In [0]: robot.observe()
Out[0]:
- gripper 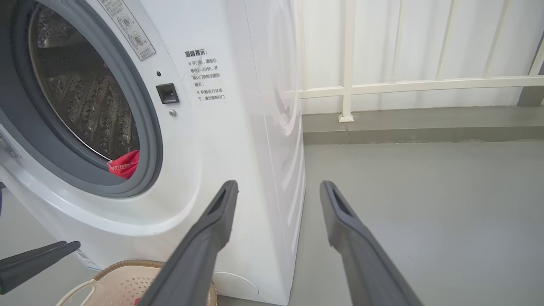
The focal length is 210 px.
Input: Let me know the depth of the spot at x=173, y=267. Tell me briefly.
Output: Approximately 6.4 cm.
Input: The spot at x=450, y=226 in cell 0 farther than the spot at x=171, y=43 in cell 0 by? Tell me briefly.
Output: Roughly 38.0 cm farther from the camera.
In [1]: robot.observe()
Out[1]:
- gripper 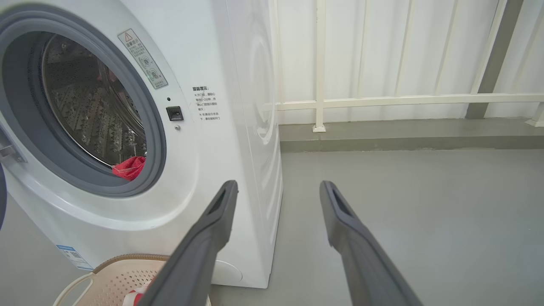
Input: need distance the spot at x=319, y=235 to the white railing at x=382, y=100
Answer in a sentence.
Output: The distance is about 87.2 cm.
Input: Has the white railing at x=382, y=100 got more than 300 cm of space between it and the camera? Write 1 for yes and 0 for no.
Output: 0
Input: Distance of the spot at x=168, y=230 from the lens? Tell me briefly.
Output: 44.6 cm, roughly.
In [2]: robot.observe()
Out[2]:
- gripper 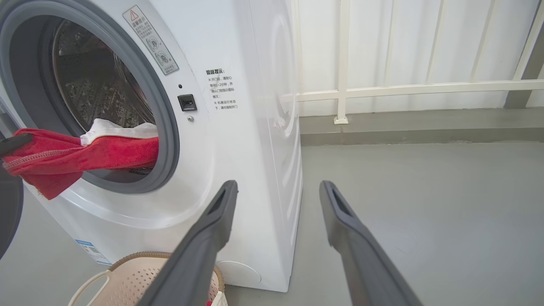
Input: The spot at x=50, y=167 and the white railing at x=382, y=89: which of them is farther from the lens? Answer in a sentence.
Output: The white railing at x=382, y=89 is farther.
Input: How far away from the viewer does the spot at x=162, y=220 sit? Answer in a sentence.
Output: I'd say 44.2 cm.
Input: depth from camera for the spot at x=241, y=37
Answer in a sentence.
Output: It's 22.1 cm away.
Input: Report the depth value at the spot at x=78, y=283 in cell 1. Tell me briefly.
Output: Depth: 44.4 cm.
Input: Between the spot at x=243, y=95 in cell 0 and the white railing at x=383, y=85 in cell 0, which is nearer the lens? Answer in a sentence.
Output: I'd say the spot at x=243, y=95 in cell 0.
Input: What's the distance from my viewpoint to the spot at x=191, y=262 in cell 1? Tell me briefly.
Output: 6.5 cm or so.
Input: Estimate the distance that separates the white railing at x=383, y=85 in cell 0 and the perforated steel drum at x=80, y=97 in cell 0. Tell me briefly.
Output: About 117.3 cm.
